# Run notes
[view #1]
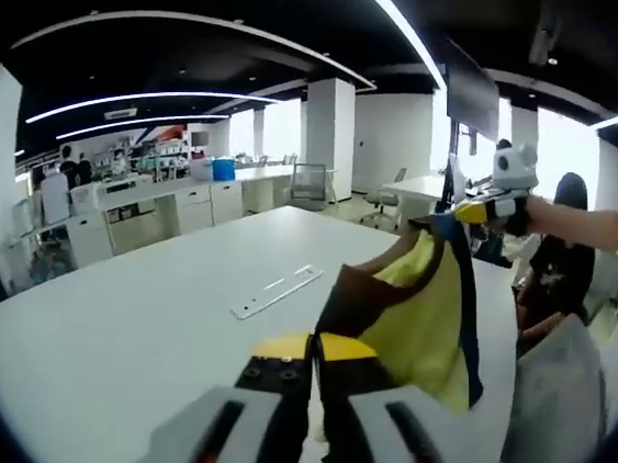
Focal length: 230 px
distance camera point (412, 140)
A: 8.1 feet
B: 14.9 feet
B

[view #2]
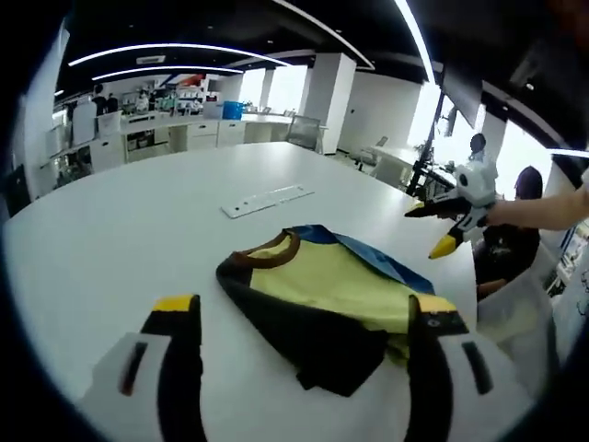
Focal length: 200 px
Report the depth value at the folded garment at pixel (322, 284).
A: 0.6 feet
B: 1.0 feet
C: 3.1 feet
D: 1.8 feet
B

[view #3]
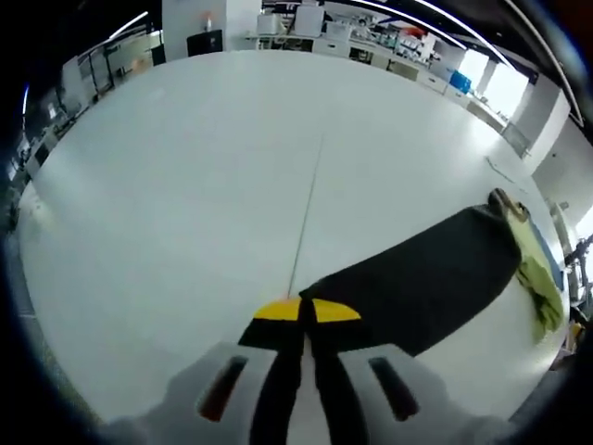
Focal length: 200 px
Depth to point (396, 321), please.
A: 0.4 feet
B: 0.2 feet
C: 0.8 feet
A

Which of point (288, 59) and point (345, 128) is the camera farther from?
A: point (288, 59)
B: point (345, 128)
A

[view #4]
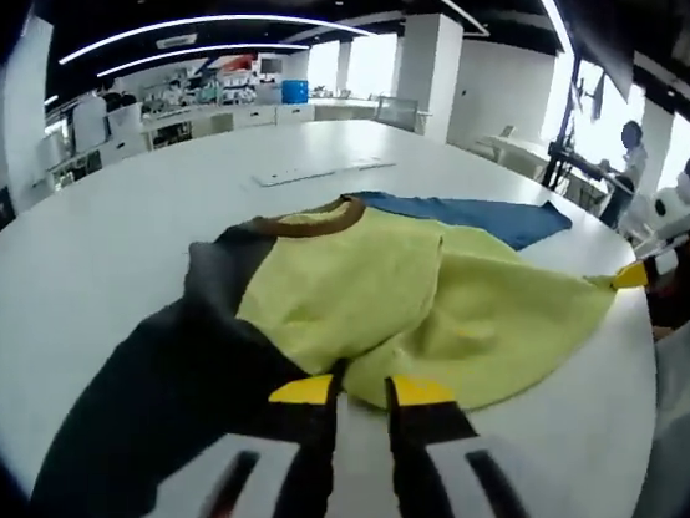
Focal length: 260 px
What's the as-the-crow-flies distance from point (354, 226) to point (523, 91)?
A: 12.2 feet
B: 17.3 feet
B

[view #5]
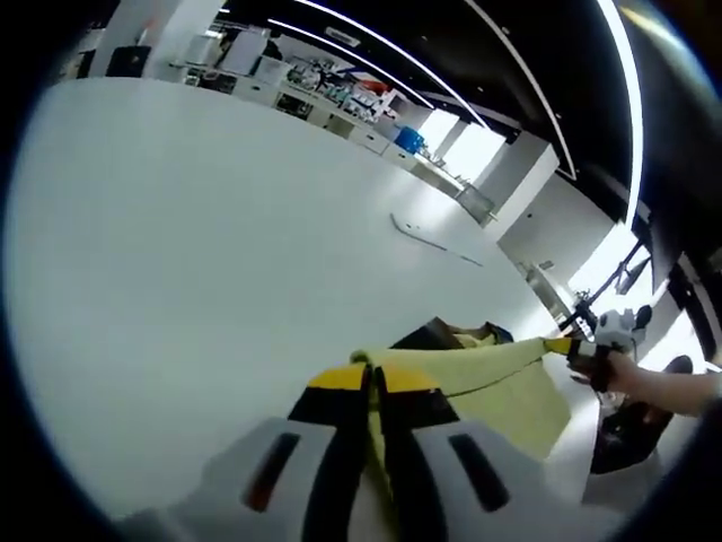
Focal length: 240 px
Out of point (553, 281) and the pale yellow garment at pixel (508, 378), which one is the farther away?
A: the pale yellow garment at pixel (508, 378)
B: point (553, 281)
B

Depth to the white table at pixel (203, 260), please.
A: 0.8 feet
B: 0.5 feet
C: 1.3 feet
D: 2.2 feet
B

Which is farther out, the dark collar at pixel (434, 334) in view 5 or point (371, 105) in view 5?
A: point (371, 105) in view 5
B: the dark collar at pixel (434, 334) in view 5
A

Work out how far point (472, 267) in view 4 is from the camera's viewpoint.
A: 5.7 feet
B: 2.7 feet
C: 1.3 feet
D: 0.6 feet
D

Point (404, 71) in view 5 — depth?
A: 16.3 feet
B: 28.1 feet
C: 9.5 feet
A

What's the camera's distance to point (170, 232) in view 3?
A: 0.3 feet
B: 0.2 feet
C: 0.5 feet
C

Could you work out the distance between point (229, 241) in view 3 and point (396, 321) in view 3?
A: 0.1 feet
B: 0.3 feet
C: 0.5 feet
C

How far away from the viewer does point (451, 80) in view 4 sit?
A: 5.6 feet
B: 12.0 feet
B

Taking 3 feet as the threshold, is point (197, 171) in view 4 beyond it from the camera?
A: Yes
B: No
B

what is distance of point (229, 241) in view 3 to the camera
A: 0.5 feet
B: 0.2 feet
A

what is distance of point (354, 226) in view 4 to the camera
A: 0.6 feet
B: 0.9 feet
B

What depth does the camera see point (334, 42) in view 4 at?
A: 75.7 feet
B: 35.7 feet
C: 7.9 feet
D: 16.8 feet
D

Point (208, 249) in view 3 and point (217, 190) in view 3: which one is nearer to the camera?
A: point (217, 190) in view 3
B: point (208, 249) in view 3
B

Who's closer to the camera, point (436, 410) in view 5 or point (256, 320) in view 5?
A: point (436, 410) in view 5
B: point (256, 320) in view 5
A

